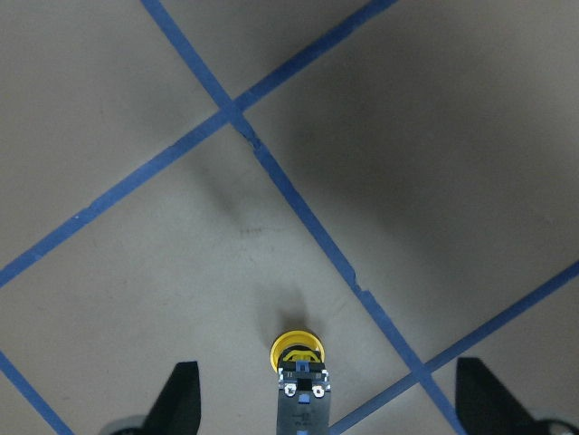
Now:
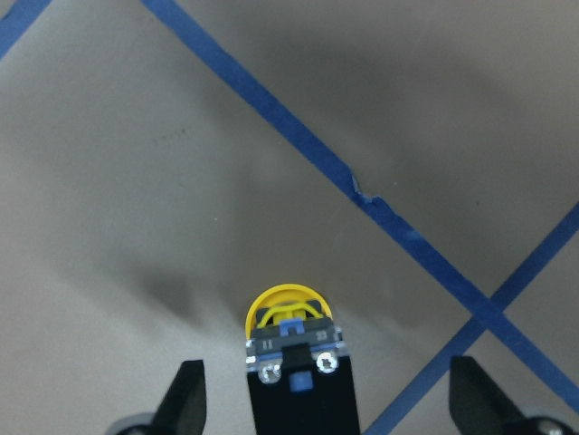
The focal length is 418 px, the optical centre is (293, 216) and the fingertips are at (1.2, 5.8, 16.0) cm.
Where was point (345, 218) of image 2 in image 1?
[344, 300]
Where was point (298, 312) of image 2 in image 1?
[307, 356]
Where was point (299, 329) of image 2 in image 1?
[306, 368]
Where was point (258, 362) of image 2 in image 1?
[284, 383]
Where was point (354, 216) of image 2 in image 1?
[350, 298]
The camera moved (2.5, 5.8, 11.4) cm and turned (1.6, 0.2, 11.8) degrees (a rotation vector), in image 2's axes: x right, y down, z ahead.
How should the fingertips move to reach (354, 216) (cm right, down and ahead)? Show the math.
In image 1: (350, 298)
Lens distortion: small
With the camera's turn undone = (350, 298) rotated by (-1.6, -0.2, -11.8) degrees = (366, 297)
Parallax in y = 297 - 216 = 81 px
Pixels from centre = 297 - 216 = 81 px
Depth = (focal length × move down - pixels from centre × move ahead) / parallax = (418 × 5.8 - 81 × 11.4) / 81 = (2424.4 - 923.4) / 81 = 1501 / 81 = 18.5 cm
Right of the camera = (x - centre x) × depth / focal length = (354 - 293) × 18.5 / 418 = 2.7 cm
Down from the camera = (y - centre y) × depth / focal length = (216 - 216) × 18.5 / 418 = 0.0 cm
Offset = (right, down, depth) - fingertips = (2.7, 0.0, 18.5) - (1.2, 5.8, 16.0) = (1.5, -5.8, 2.5) cm
Between the fingers? no
